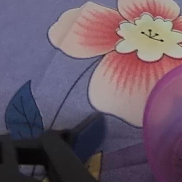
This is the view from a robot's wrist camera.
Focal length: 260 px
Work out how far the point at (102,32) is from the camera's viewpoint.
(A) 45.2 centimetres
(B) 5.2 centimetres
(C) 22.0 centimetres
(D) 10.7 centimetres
C

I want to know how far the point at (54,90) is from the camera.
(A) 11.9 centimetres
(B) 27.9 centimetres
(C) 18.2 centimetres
C

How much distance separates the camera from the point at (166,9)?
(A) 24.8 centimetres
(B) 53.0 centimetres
A

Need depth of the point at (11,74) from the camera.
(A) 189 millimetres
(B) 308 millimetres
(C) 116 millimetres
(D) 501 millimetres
A

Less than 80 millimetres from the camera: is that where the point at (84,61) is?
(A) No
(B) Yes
A

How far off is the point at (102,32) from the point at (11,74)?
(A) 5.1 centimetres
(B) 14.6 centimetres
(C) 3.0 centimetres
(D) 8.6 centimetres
D

